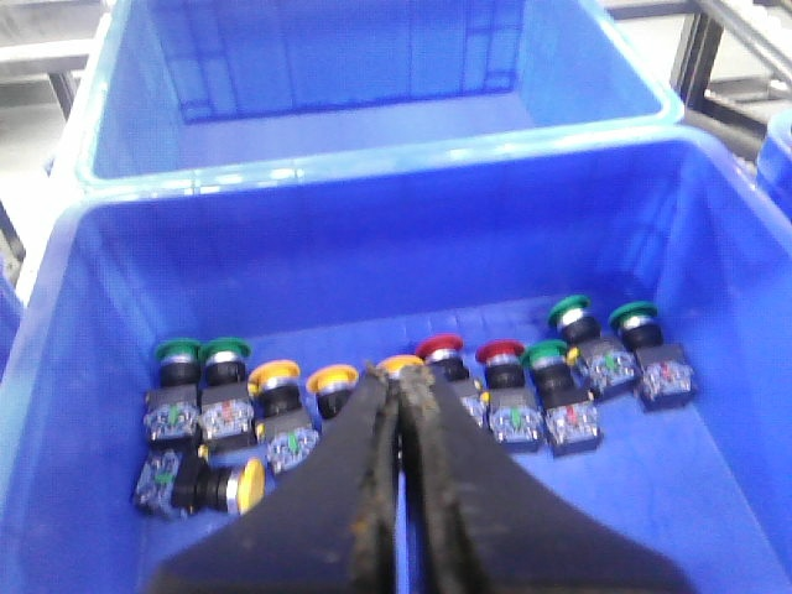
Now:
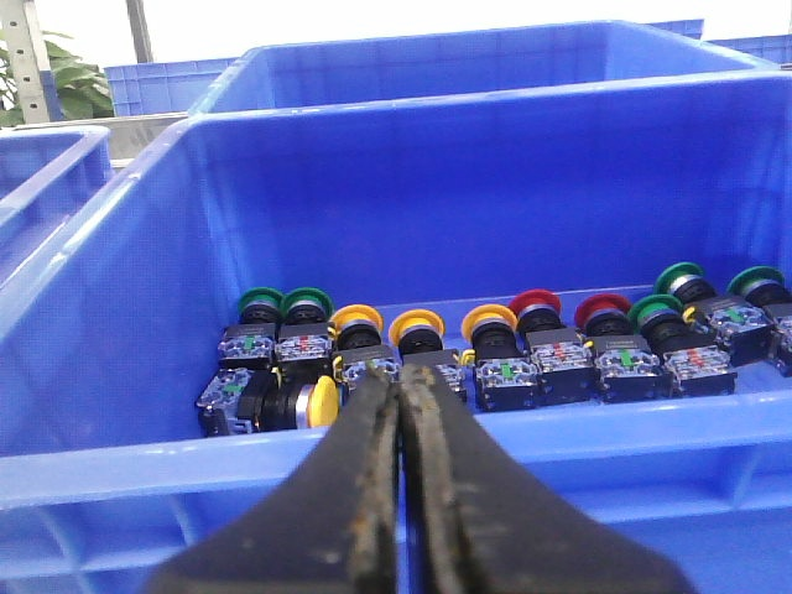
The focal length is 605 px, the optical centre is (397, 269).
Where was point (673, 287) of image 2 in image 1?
[562, 323]
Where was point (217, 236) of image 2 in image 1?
[124, 306]
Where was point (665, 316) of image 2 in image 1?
[552, 366]
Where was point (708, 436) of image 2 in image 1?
out of view
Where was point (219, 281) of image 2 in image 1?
[133, 348]
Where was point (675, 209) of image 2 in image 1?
[572, 244]
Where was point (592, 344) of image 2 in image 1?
[488, 397]
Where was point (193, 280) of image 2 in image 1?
[109, 382]
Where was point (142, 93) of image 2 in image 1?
out of view
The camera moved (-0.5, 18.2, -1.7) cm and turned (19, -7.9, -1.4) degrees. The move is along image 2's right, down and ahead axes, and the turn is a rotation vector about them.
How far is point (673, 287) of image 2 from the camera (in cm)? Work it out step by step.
Match in image 1: (562, 323)
Lens distortion: small
Corrected for the turn = (562, 323) rotated by (-19, 7.9, 1.4) degrees = (673, 555)
Parallax in y = 555 − 287 = 268 px
Pixels from centre = 555 − 269 = 286 px
Depth = (focal length × move down − pixels from centre × move ahead) ÷ parallax = (605 × 18.2 − 286 × (-1.7)) ÷ 268 = (11011 − (-486.2)) ÷ 268 = 11497.2 ÷ 268 = 42.9 cm
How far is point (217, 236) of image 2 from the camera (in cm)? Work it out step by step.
Match in image 1: (124, 306)
Lens distortion: small
Corrected for the turn = (124, 306) rotated by (-19, 7.9, 1.4) degrees = (200, 506)
Parallax in y = 506 − 236 = 270 px
Pixels from centre = 506 − 269 = 237 px
Depth = (focal length × move down − pixels from centre × move ahead) ÷ parallax = (605 × 18.2 − 237 × (-1.7)) ÷ 270 = (11011 − (-402.9)) ÷ 270 = 11413.9 ÷ 270 = 42.3 cm
